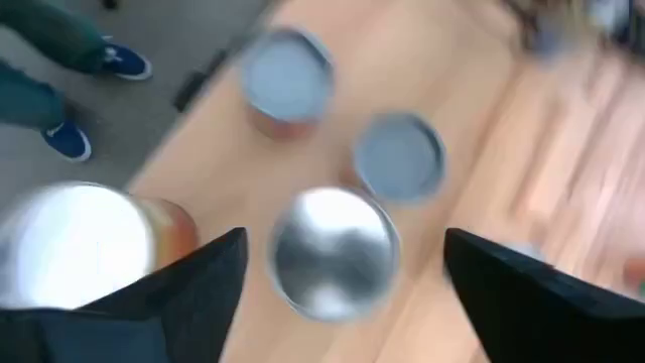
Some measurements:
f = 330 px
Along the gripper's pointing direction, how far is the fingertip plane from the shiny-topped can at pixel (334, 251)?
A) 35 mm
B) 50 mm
B

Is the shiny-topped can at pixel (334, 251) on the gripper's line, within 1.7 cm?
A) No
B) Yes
A

